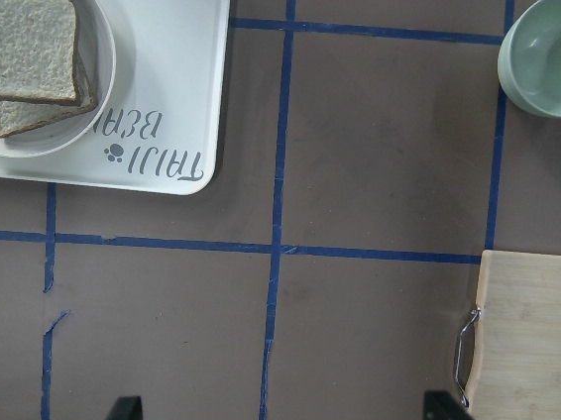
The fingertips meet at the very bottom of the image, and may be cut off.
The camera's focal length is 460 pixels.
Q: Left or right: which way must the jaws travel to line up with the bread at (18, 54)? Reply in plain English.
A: To center on the bread at (18, 54), the arm must translate left.
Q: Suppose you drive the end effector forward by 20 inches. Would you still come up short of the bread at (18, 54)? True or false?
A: False.
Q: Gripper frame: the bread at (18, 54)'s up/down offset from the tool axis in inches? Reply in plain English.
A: In the wrist view, the vertical jog that puts the tool tip in line with the bread at (18, 54) is 7.9 inches up.
